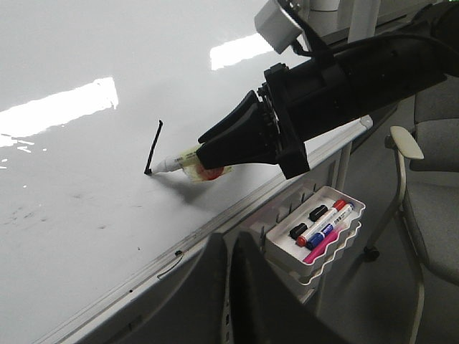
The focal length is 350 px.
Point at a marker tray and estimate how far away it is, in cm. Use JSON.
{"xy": [285, 256], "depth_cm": 53.9}
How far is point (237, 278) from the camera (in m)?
0.089
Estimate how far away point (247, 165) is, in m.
0.417
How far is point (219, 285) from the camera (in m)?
0.081
